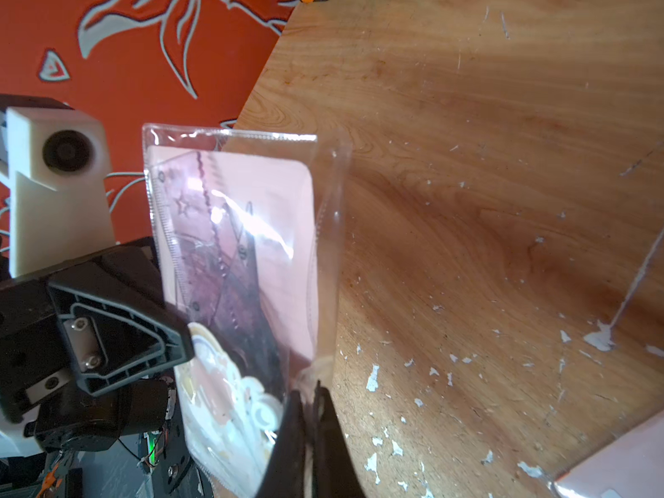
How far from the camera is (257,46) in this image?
0.53m

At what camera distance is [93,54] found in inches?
15.89

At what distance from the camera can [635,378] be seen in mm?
154

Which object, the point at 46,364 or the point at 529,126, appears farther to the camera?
the point at 529,126

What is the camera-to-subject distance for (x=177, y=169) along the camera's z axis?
0.10 m

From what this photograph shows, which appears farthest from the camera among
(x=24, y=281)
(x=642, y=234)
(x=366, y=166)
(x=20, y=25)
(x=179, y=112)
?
(x=179, y=112)

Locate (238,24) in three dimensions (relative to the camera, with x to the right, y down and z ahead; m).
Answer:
(-0.173, -0.385, 0.500)

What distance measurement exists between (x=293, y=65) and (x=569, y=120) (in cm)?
38.5

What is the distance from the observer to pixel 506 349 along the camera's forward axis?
0.612 feet

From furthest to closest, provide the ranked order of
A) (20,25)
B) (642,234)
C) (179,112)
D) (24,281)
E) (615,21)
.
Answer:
(179,112), (20,25), (615,21), (642,234), (24,281)

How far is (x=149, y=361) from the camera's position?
5.30 inches

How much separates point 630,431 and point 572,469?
3.2 cm

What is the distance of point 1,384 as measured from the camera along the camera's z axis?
124 millimetres

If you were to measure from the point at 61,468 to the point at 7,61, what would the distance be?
2.269 ft

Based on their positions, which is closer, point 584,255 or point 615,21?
point 584,255

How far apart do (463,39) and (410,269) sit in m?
0.20

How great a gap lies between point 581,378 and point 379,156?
0.21m

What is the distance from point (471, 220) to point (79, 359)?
25.6 centimetres

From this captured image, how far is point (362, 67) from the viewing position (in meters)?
0.34

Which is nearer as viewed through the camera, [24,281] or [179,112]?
[24,281]

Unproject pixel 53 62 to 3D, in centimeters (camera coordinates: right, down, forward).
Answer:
(-41.5, -25.9, 38.2)

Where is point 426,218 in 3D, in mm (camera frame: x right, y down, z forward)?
(77, -24, 242)

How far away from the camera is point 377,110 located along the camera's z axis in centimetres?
30.7
